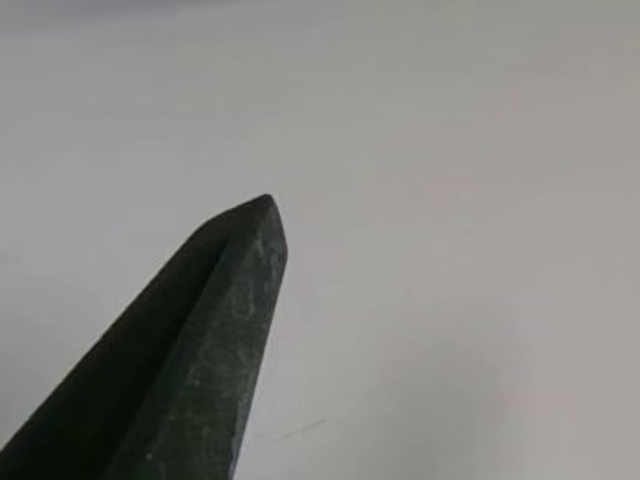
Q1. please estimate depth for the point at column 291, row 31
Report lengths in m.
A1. approx. 0.293 m

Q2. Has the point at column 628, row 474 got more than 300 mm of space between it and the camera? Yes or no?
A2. no

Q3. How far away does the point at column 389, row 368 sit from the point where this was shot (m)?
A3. approx. 0.246 m

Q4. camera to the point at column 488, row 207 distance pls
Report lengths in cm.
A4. approx. 26.1 cm

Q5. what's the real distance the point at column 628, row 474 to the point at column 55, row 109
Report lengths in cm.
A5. approx. 17.7 cm

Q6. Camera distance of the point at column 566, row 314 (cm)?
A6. approx. 24.6 cm

